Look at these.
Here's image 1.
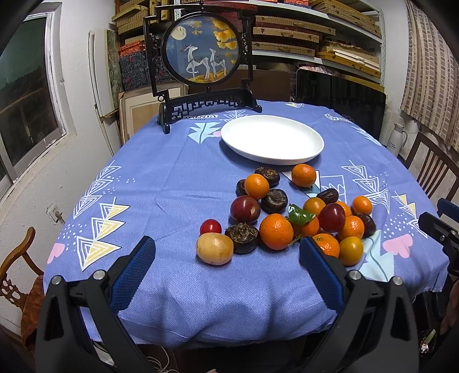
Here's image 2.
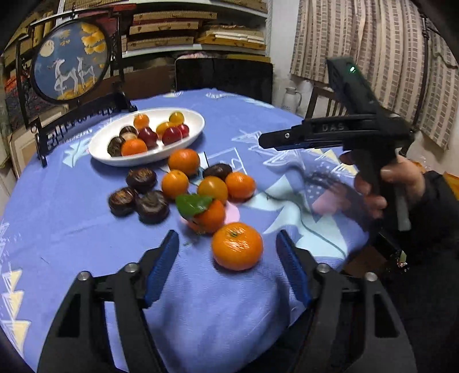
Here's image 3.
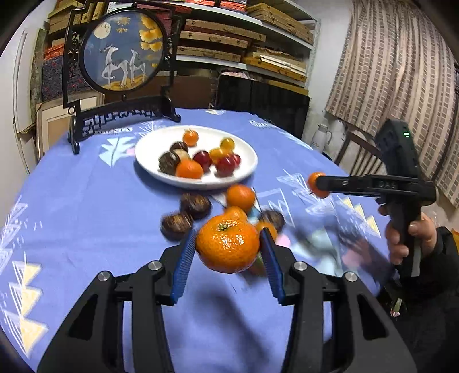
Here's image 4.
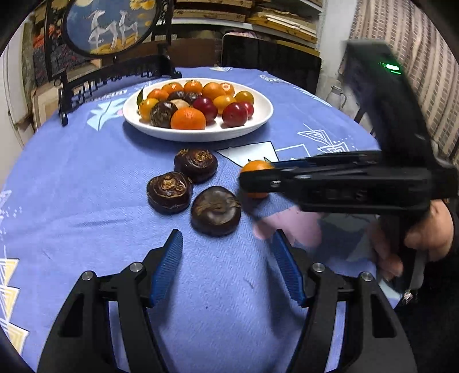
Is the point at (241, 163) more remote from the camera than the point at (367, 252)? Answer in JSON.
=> {"result": true}
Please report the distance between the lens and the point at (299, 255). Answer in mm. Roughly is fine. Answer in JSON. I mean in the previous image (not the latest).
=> {"result_mm": 218}
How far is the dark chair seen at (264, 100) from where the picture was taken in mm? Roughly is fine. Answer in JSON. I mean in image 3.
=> {"result_mm": 1393}
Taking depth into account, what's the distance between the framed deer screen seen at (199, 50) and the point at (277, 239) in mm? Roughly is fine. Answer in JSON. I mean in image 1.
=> {"result_mm": 633}
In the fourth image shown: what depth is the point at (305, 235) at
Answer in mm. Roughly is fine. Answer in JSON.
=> {"result_mm": 151}
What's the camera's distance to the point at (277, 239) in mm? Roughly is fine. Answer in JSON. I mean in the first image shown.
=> {"result_mm": 195}
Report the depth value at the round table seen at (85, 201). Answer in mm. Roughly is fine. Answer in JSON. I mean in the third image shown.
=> {"result_mm": 223}
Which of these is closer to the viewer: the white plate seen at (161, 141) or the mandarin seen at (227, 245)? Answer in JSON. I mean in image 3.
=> {"result": "mandarin"}
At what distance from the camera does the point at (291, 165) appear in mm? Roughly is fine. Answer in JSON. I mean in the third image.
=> {"result_mm": 454}
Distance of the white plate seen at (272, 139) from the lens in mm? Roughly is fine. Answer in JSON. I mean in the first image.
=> {"result_mm": 447}
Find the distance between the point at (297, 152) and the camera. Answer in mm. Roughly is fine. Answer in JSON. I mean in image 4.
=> {"result_mm": 250}
